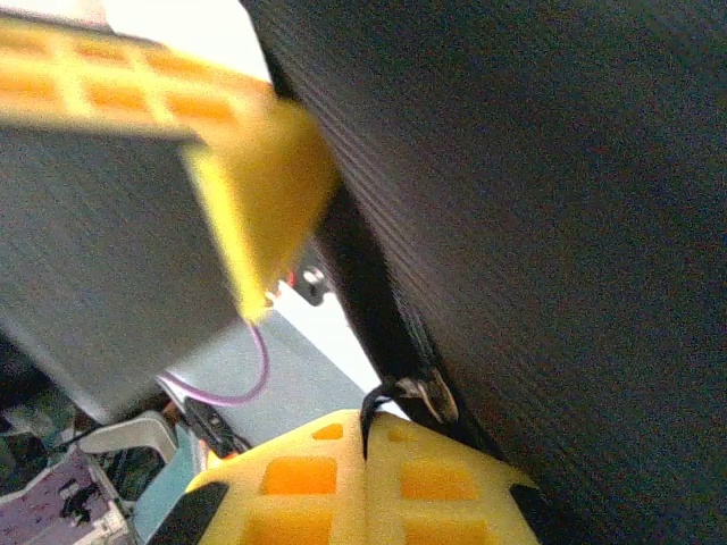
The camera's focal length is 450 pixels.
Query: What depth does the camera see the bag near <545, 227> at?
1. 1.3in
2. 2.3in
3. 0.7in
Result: 2.
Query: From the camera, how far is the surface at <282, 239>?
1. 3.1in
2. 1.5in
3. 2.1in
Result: 1.
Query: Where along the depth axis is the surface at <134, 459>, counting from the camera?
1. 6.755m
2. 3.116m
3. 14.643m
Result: 2.
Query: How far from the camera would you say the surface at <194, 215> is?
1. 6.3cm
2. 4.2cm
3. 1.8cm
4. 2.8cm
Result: 1.
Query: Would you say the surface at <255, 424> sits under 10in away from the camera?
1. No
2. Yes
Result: 1.
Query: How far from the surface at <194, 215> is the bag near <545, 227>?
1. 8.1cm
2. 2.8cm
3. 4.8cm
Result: 3.
